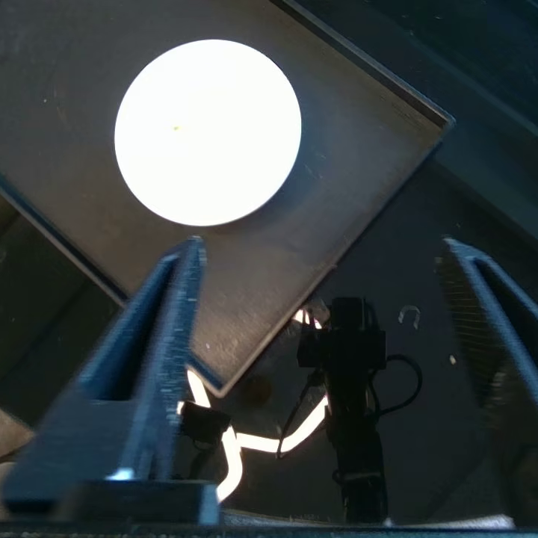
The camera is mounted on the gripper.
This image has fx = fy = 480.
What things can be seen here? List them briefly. White round object, dark tray-like surface, two gripper fingers, glowing light strips, dark device shape with cables
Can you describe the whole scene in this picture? A bright white round object sits on a dark, flat, raised-edged surface that looks like a tray. Two dark gripper fingers reach in from the lower left and the right. Below the tray, a dark glossy surface shows glowing white strips and the dark shape of a device with cables, which look like reflections.
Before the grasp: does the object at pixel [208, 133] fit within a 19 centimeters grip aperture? Yes.
